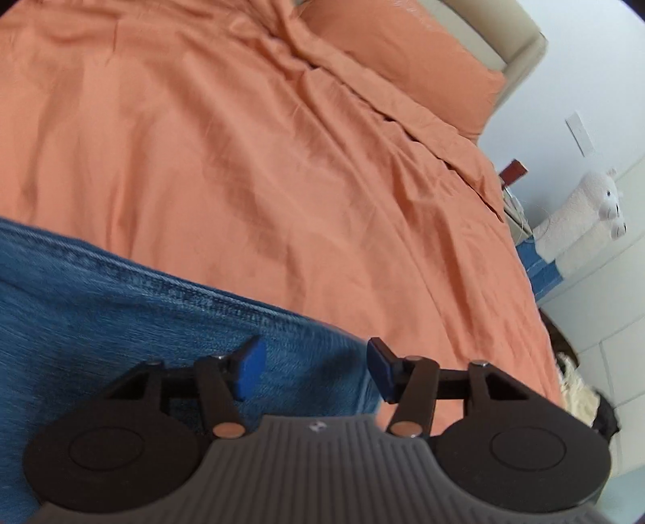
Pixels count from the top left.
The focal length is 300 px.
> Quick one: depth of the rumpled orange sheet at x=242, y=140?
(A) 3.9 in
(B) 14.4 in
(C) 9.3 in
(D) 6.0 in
(C) 9.3 in
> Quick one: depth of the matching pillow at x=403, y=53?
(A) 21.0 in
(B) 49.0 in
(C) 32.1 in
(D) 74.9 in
(A) 21.0 in
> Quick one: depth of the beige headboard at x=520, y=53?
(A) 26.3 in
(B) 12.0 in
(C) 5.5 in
(A) 26.3 in
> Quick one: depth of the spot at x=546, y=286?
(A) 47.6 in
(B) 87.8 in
(A) 47.6 in
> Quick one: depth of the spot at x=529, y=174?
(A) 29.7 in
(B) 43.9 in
(B) 43.9 in
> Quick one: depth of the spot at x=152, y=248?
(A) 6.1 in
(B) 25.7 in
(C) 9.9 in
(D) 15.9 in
(A) 6.1 in
